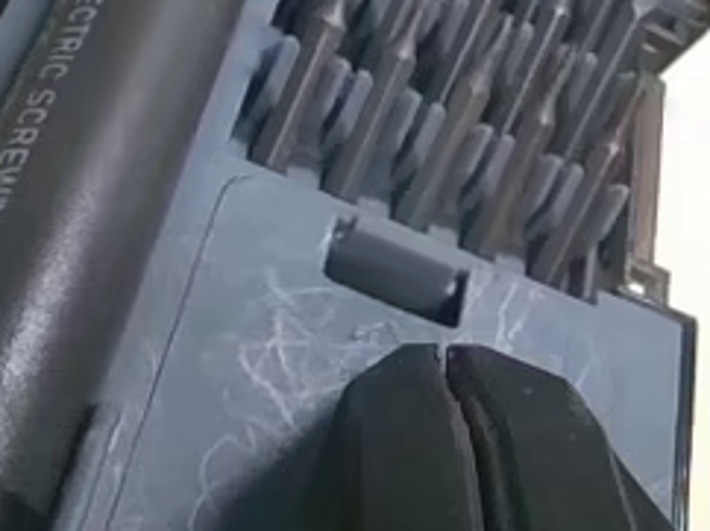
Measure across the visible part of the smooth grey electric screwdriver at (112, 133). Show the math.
Real size ≈ 1.6 cm
Edge pixels: (11, 94), (183, 161)
Size in pixels = √((183 − 11)² + (161 − 94)²) = 185 px
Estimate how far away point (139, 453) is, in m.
0.094
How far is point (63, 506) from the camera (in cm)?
8.6
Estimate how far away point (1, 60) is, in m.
0.111
